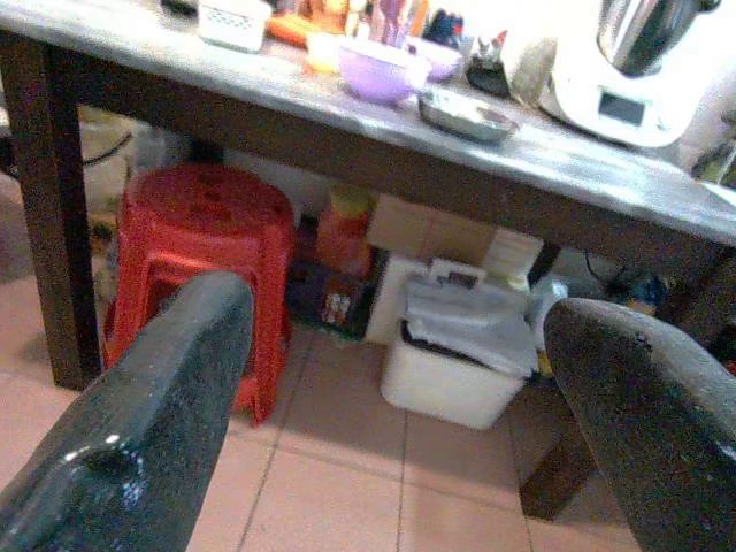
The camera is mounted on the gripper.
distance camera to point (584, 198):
58.7 centimetres
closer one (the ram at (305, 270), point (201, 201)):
not in view
